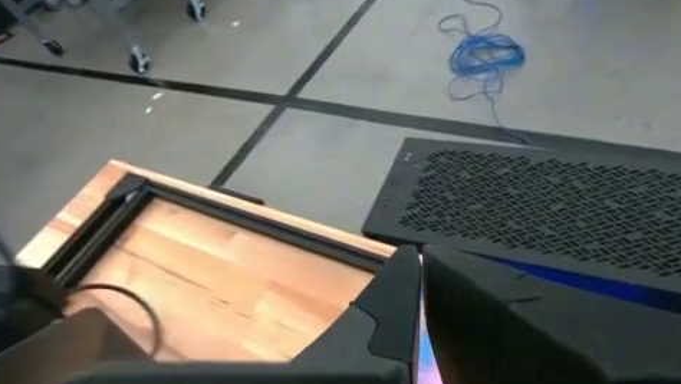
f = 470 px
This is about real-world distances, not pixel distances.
> distance from pixel 428,285 to pixel 160,9? No need to be exact.
About 393 cm.
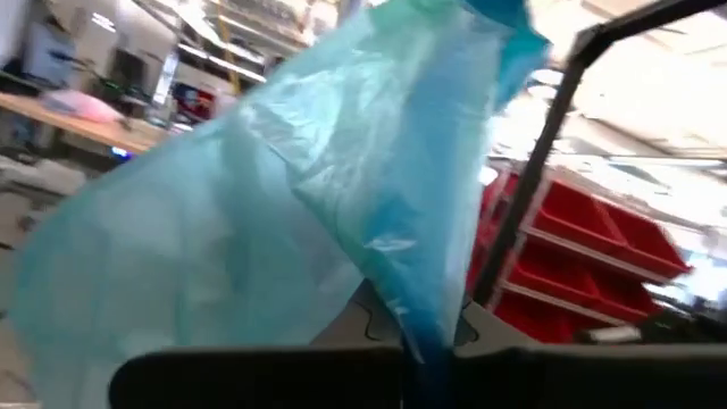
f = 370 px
> distance from pixel 367,291 to pixel 674,176? No need to be exact.
About 515 cm.
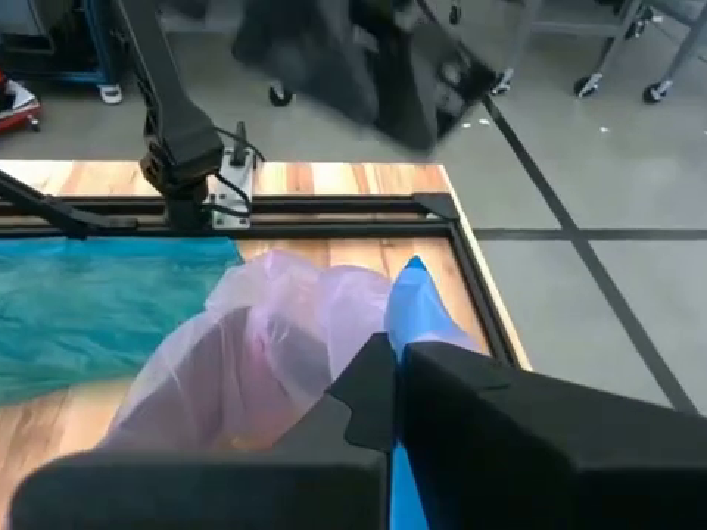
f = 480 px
> distance from pixel 704,150 to pixel 628,281? No need to be exact.
About 134 cm.
